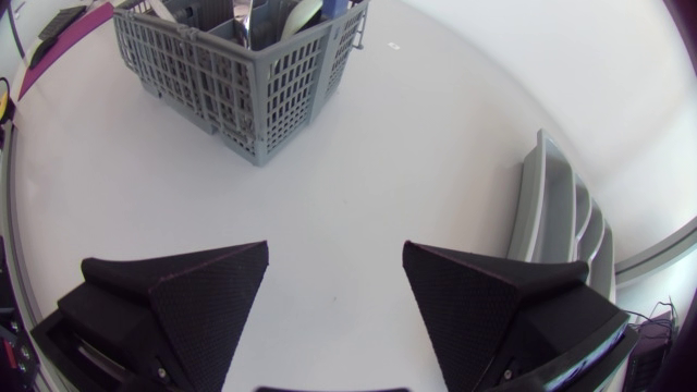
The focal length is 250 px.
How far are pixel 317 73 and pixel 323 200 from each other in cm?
10.4

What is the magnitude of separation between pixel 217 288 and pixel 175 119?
22.0 cm

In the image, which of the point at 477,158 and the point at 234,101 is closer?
the point at 234,101

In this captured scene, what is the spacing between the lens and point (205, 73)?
14.6 centimetres

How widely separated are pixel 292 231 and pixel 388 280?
87 mm

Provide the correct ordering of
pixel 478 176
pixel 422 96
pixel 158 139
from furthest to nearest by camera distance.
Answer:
pixel 422 96
pixel 478 176
pixel 158 139

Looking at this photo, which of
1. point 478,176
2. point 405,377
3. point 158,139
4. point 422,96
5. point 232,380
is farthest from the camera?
point 422,96

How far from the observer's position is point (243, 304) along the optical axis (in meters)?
0.083

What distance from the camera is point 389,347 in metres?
0.162

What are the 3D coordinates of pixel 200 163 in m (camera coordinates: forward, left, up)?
(0.197, 0.123, 0.018)

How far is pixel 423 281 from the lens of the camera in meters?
0.088

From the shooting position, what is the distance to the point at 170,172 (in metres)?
0.186

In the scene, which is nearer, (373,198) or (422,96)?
(373,198)

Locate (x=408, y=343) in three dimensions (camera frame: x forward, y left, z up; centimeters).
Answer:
(16.6, -5.7, -13.1)

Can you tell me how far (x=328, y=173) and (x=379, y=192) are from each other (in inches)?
1.94

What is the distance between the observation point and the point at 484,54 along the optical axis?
0.462m

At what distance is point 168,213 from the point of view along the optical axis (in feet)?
0.559

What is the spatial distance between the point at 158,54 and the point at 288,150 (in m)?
0.155

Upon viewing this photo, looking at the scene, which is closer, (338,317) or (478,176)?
(338,317)

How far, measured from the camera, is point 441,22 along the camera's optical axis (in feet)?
1.600

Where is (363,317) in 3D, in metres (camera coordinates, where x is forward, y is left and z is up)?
(0.170, -0.019, -0.103)

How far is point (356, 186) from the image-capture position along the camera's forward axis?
0.724 ft

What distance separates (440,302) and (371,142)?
0.192m
